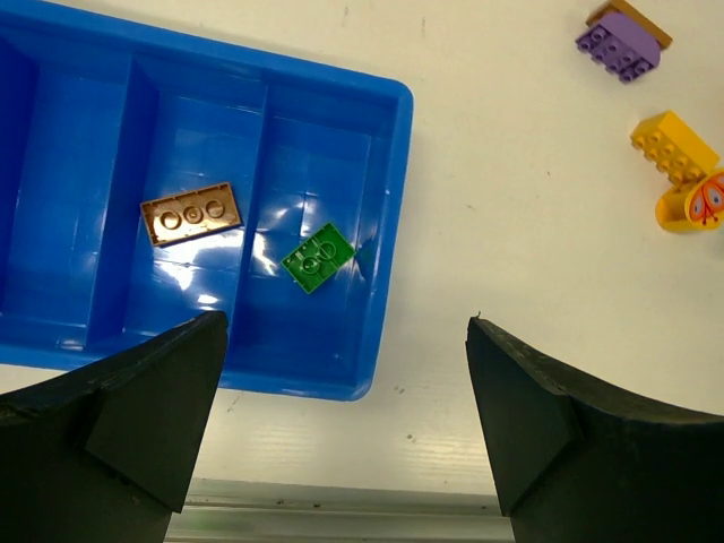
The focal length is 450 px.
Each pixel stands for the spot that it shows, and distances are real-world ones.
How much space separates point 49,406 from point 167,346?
40 millimetres

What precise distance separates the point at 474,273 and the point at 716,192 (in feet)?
0.715

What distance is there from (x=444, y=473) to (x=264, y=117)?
30.8 cm

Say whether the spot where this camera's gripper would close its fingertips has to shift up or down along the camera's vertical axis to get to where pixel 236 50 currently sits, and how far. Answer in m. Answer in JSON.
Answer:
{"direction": "up", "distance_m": 0.147}

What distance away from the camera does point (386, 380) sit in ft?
1.177

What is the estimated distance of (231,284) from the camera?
332mm

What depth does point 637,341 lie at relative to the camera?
1.301 feet

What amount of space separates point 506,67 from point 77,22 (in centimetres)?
31.0

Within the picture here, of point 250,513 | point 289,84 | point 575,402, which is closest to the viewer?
point 575,402

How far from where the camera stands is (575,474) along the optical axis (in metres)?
0.073

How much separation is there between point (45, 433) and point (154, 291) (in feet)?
0.907

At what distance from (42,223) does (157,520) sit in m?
0.288

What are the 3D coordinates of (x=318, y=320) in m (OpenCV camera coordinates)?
(-0.034, 0.035, 0.344)

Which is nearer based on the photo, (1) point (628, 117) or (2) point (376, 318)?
(2) point (376, 318)

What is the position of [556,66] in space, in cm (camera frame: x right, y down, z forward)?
(16.8, -18.1, 38.1)

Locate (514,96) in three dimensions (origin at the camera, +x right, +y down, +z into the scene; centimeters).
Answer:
(12.9, -15.2, 37.5)

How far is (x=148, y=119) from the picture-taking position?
0.307 metres

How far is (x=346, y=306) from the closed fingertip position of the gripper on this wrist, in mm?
197

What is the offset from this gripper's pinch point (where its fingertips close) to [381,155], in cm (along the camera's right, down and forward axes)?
(1.9, -9.8, 15.1)

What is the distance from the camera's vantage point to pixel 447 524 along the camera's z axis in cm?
37.3

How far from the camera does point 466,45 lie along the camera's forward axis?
0.367 meters

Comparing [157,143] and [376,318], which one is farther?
[157,143]

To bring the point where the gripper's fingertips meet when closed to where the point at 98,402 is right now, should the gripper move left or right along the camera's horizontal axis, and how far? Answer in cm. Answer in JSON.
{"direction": "left", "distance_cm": 4.2}

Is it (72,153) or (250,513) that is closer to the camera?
(72,153)

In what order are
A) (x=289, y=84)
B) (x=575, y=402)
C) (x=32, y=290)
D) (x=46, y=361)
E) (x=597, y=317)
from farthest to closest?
1. (x=597, y=317)
2. (x=32, y=290)
3. (x=289, y=84)
4. (x=46, y=361)
5. (x=575, y=402)

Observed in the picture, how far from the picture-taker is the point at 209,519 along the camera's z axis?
0.339 metres

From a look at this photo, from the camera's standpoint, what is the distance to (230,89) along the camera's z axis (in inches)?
11.68
